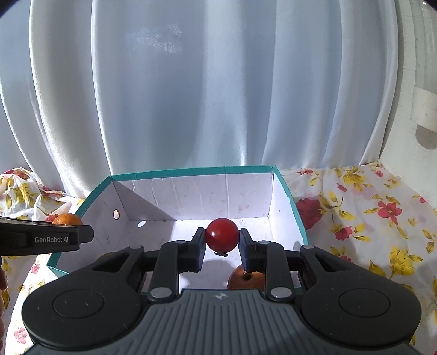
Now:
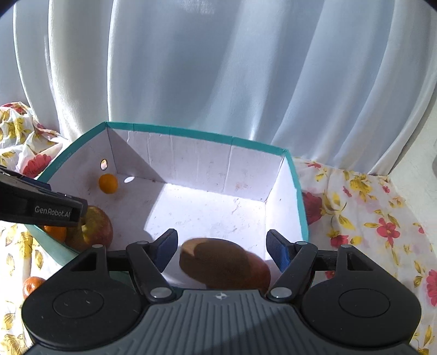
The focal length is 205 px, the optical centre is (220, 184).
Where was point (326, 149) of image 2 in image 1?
[313, 154]
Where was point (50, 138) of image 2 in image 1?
[58, 199]
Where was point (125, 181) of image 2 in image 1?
[138, 225]
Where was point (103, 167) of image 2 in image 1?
[116, 217]
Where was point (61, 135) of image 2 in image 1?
[67, 194]
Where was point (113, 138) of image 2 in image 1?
[120, 189]
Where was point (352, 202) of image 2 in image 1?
[349, 195]
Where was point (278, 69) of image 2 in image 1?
[251, 95]
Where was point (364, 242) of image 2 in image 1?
[367, 227]
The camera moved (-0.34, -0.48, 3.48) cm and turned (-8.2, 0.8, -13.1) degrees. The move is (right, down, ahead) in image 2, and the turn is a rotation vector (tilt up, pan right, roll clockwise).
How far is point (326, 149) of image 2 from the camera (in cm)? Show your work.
Same point in image 1: (313, 154)
Lens distortion: too large to triangulate
Depth ~ 41.7 cm
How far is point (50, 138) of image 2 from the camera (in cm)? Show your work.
Same point in image 1: (58, 199)
Lens distortion: too large to triangulate
Depth ~ 38.8 cm
